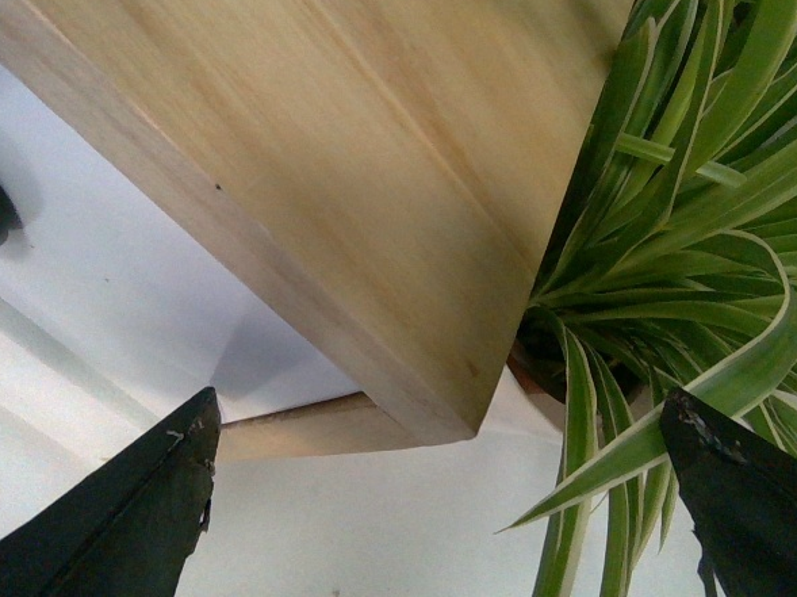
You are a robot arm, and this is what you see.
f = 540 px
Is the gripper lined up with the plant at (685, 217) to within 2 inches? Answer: Nope.
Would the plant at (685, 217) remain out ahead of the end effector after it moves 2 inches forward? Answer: Yep.
